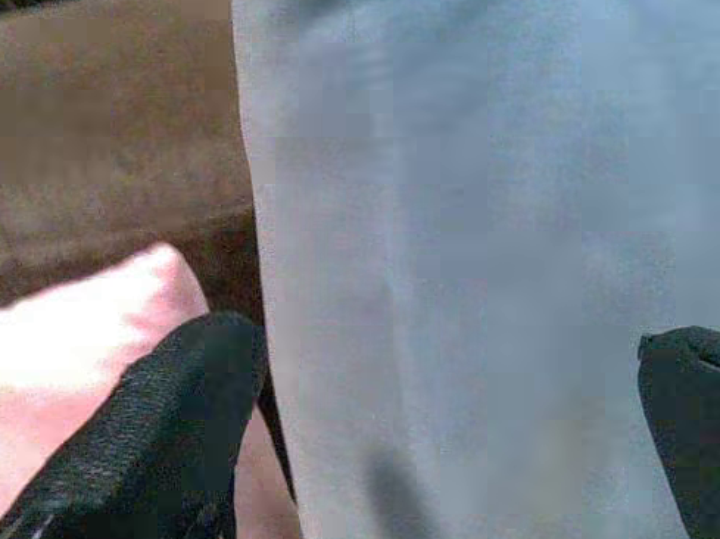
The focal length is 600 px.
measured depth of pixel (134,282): 27.8 centimetres
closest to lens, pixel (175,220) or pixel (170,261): pixel (170,261)
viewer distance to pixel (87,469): 6.2 centimetres
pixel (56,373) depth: 27.5 centimetres
